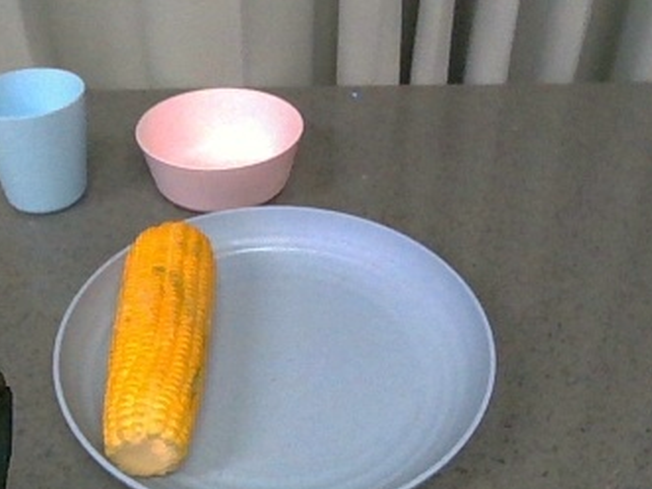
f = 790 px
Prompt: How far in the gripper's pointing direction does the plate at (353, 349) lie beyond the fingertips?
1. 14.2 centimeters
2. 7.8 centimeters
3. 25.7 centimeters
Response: 3

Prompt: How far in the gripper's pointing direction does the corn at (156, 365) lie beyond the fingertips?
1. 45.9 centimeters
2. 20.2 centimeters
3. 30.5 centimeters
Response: 2

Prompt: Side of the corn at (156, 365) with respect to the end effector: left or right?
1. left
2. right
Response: 1

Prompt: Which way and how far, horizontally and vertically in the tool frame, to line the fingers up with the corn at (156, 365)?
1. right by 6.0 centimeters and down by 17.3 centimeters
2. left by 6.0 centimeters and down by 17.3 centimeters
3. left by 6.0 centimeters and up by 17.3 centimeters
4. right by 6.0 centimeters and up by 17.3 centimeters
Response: 2

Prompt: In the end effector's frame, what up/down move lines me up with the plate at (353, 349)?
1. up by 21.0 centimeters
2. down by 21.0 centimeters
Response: 2

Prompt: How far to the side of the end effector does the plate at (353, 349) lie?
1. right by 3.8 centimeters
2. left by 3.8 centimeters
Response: 1

